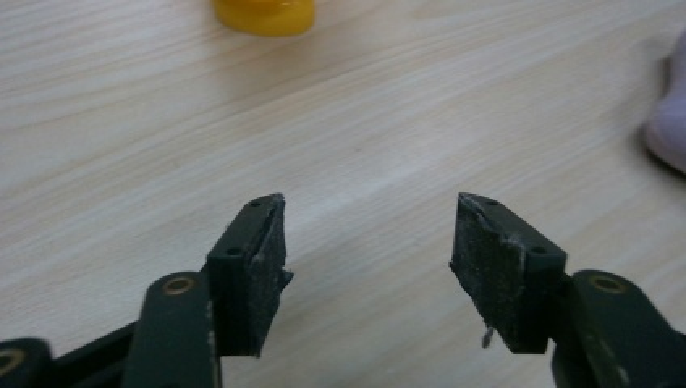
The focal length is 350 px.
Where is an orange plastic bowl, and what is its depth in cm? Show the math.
Location: (262, 15)
Edge pixels: (217, 18), (314, 18)
Apparent span = 314 - 217 = 97 px
Real span ≈ 4.7 cm
Distance from the camera = focal length * real span / apparent span = 350 * 4.7 / 97 = 17.0 cm
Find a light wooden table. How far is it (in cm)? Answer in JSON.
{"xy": [164, 122], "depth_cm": 14.7}
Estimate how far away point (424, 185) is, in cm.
14.7
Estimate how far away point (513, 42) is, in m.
0.185
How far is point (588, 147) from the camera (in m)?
0.163
